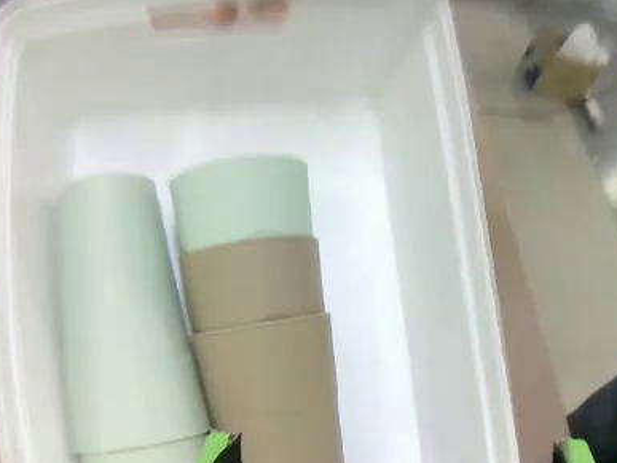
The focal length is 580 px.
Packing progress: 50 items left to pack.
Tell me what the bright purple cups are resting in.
The cups are pale green and tan, not purple.
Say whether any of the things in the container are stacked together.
Yes, there are things stacked together in the container.
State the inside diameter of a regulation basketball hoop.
18 inches (about 46 cm)
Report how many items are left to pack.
50 items
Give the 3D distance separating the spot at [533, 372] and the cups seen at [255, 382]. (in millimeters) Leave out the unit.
312
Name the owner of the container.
Can't tell from the photo.
